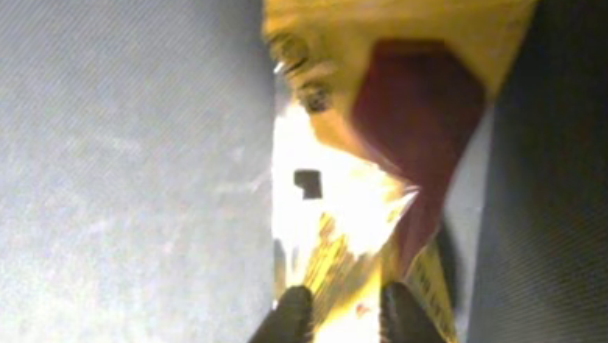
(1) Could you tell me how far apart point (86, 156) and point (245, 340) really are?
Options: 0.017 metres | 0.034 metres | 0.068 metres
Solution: 0.068 metres
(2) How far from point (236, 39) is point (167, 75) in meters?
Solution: 0.018 metres.
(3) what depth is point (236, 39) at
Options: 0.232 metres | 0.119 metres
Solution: 0.119 metres
